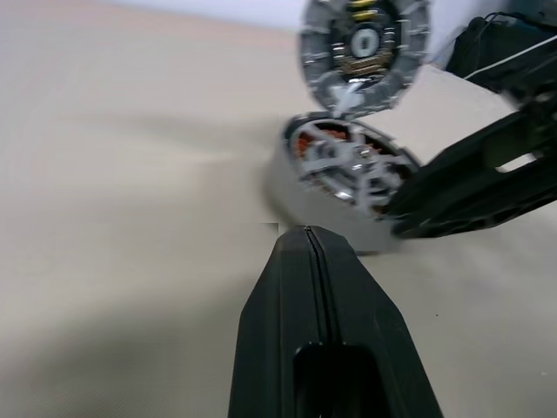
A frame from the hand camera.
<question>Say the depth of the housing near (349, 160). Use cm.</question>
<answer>18.7</answer>
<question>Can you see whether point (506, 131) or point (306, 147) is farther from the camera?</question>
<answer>point (306, 147)</answer>
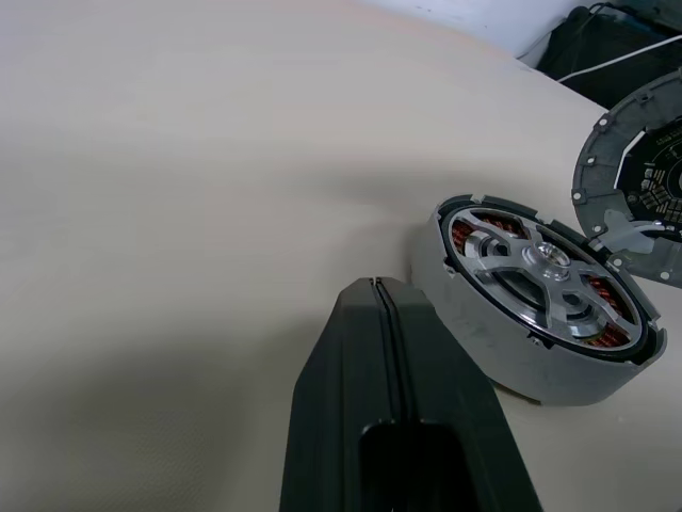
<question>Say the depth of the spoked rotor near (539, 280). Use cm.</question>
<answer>14.8</answer>
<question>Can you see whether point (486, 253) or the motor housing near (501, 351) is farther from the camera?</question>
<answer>point (486, 253)</answer>
